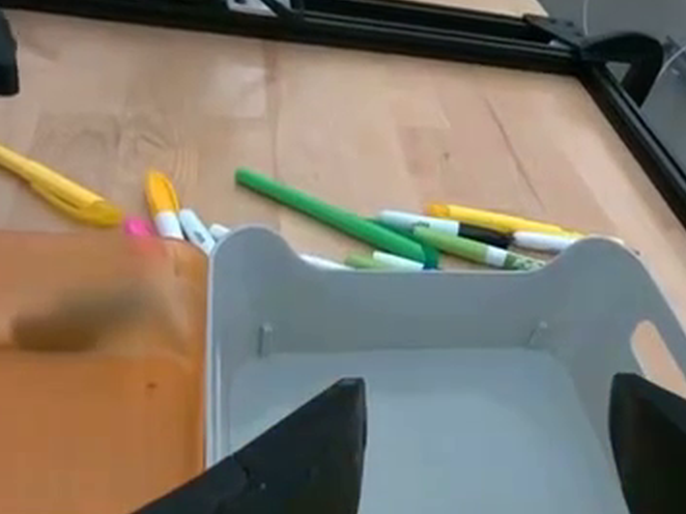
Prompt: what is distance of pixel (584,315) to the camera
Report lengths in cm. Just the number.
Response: 30.3

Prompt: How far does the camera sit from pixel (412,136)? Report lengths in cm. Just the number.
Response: 47.1

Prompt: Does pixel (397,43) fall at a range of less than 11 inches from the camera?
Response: No

